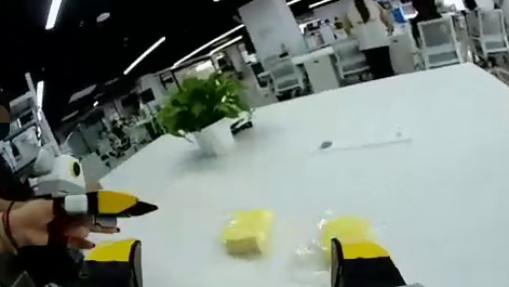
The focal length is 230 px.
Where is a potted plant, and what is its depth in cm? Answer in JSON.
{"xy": [197, 111], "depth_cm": 78.2}
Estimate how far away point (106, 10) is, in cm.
273.5
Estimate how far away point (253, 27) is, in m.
5.376
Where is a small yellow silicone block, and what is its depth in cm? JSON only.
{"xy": [245, 235], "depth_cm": 36.2}
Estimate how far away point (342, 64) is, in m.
2.863
